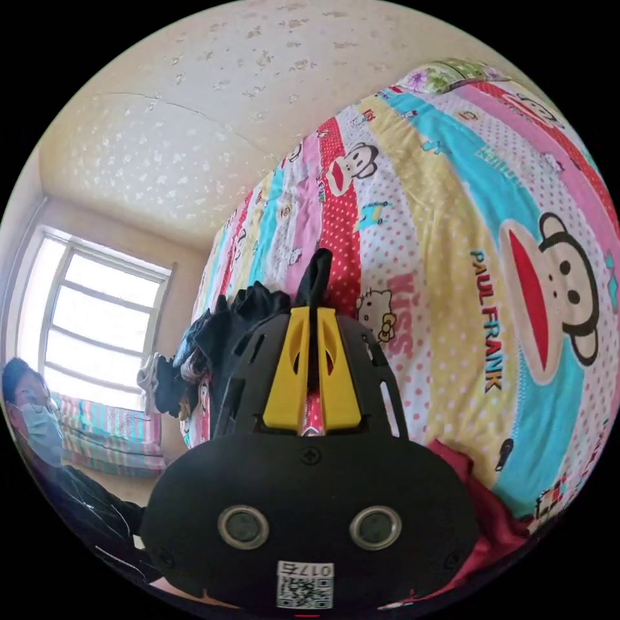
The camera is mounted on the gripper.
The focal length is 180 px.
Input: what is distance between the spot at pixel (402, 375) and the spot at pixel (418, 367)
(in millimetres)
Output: It comes to 25 mm.
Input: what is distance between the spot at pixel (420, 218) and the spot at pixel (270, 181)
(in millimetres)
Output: It comes to 904 mm.
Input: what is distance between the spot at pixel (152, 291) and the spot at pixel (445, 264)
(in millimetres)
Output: It comes to 2451 mm.
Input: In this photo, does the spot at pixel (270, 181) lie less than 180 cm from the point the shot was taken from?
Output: yes
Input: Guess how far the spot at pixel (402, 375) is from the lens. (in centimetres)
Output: That's 21.7 cm.
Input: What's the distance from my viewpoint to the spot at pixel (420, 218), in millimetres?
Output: The camera is 241 mm from the spot at pixel (420, 218).
